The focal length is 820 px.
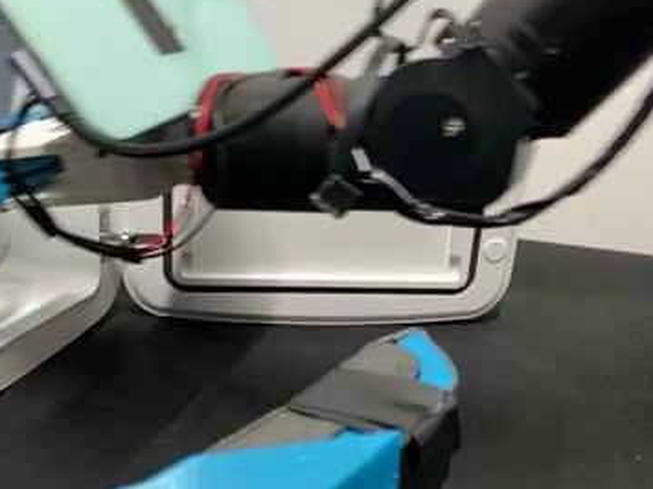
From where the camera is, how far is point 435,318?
56.7 centimetres

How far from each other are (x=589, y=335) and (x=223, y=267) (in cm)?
25.2

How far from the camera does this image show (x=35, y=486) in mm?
366

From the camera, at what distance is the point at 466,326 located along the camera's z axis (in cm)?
56.7

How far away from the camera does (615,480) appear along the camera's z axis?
0.399 metres

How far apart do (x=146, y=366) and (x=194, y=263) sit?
0.277ft

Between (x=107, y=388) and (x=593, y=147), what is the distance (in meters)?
0.458

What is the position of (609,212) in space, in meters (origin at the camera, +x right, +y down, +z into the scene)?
(0.242, -0.027, 0.717)

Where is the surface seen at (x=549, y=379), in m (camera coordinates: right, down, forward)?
(0.133, 0.081, 0.496)

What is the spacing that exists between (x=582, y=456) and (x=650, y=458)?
0.112 feet

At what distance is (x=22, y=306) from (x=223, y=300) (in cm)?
12.6

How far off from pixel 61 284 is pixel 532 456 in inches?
11.93

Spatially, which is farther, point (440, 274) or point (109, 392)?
point (440, 274)

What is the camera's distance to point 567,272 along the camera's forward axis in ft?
2.216

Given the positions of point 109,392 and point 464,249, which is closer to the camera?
point 109,392

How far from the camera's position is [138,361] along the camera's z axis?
0.487m

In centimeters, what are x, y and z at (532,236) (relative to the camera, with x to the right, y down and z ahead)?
(18.4, -0.7, 74.2)

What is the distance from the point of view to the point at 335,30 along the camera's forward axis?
19.92 inches

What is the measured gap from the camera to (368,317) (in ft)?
1.827

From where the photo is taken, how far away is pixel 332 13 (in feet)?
1.649
